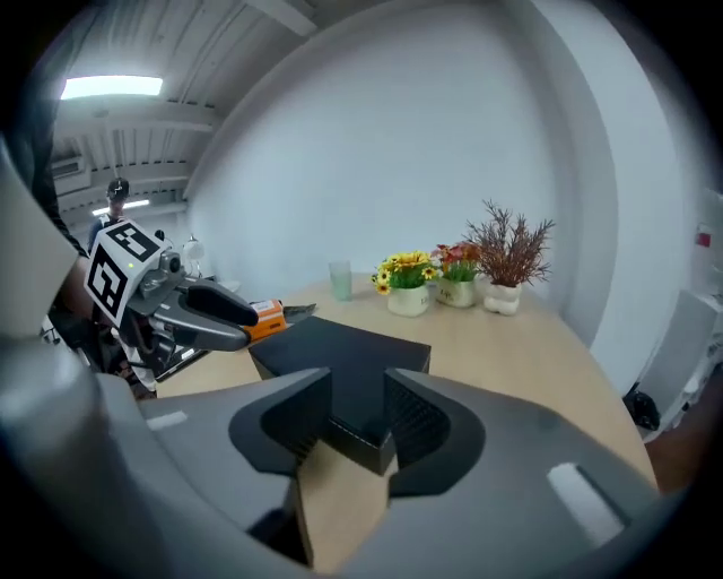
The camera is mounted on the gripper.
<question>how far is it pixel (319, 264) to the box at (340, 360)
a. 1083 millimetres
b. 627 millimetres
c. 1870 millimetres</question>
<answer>a.</answer>
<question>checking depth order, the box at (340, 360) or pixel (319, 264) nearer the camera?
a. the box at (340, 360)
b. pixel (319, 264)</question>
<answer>a.</answer>
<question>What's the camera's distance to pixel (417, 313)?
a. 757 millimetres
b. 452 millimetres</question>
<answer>b.</answer>
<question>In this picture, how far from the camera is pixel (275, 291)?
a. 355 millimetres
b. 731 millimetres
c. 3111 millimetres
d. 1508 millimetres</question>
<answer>d.</answer>
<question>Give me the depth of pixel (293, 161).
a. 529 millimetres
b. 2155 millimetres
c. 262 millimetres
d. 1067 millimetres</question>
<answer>d.</answer>
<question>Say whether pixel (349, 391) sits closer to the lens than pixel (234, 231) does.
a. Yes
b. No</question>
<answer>a.</answer>
